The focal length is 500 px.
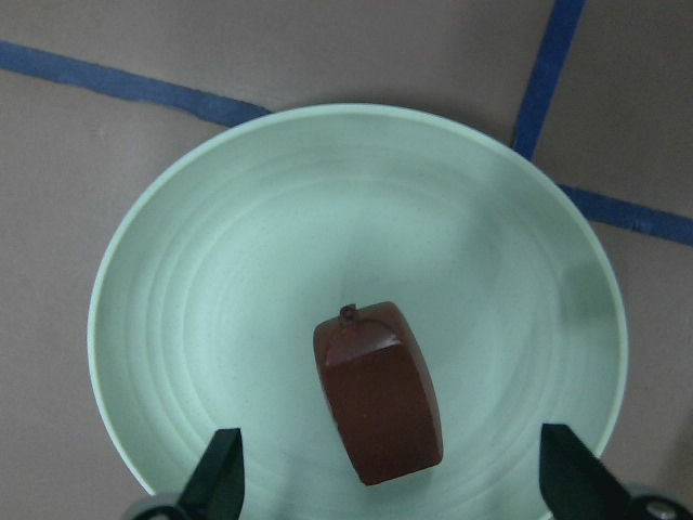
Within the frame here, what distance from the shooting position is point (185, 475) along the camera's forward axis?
214mm

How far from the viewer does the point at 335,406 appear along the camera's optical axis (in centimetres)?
16.4

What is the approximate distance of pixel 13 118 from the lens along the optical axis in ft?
0.62

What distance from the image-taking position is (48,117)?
0.620ft

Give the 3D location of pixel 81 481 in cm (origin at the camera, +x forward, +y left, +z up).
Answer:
(24.0, 12.9, -10.5)

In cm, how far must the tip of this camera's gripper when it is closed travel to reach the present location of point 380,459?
1.4

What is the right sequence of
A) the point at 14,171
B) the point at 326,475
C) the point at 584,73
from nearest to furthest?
the point at 584,73
the point at 14,171
the point at 326,475

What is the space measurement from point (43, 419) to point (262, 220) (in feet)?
0.48

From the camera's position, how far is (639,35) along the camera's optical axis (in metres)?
0.17

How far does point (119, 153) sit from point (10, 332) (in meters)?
0.10

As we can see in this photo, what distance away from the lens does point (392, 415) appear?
165 millimetres

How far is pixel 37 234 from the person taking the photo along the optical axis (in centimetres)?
20.3

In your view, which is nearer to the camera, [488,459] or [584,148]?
[584,148]

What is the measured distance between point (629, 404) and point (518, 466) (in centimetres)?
5.5

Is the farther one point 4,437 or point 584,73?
point 4,437

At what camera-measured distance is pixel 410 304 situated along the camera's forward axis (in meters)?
0.20

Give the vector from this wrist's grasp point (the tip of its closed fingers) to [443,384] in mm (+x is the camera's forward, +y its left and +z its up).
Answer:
(48, -26, 7)

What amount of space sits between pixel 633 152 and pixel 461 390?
0.11 metres

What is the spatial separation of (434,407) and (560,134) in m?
0.11

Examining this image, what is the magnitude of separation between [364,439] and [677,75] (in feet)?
0.54

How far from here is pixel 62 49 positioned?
0.596ft

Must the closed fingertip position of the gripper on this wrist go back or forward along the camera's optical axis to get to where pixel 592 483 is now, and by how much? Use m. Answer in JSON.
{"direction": "back", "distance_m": 0.046}

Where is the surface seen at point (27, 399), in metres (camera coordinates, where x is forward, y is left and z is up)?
(0.228, 0.147, -0.063)

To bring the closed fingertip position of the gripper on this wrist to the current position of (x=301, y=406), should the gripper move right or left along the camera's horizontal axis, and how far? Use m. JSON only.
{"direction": "left", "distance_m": 0.033}

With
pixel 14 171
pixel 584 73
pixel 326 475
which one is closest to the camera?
pixel 584 73

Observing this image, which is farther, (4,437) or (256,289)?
(4,437)

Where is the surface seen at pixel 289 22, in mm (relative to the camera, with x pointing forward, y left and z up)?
(175, 21, 84)
